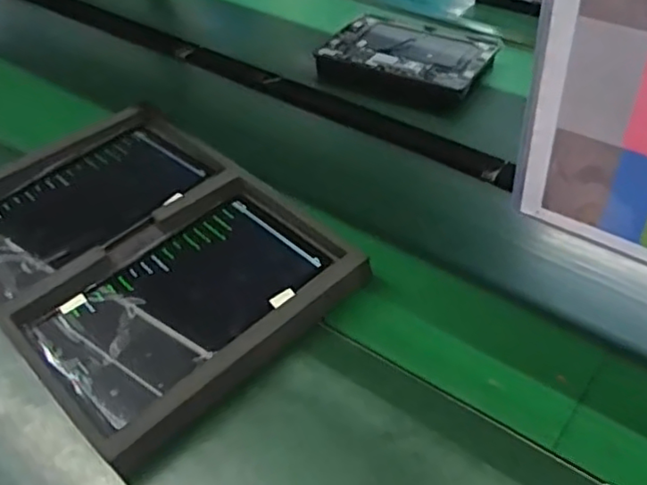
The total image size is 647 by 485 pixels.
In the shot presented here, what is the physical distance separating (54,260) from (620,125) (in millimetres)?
598

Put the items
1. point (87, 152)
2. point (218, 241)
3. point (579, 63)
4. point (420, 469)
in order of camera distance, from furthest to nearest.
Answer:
point (87, 152)
point (218, 241)
point (420, 469)
point (579, 63)

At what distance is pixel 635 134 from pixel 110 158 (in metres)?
0.681

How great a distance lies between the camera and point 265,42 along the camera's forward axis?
1203 mm

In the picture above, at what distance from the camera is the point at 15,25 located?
51.69 inches

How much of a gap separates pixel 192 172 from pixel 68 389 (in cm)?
29.0

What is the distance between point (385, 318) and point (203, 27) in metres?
0.849

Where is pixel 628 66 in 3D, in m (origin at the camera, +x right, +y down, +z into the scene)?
(0.143, -0.083, 0.284)

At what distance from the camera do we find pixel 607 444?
51.5 cm

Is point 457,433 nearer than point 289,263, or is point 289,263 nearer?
point 457,433

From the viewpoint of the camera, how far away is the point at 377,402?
1.827 feet

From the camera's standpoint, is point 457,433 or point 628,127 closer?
point 628,127

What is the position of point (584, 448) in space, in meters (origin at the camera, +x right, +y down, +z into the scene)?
(0.224, 0.178, 0.513)

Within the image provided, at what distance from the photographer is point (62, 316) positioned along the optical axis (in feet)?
2.139

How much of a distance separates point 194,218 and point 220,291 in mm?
110

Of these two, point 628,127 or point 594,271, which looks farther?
point 594,271

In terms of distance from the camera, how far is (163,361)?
598mm

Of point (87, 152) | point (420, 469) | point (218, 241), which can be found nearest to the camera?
point (420, 469)

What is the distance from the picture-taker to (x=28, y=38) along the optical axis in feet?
4.287

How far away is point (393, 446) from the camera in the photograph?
0.525m

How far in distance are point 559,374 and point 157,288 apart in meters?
0.410

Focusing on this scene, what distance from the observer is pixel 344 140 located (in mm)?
914

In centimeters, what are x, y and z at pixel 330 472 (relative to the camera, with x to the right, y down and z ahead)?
(0.7, 19.1, 51.8)
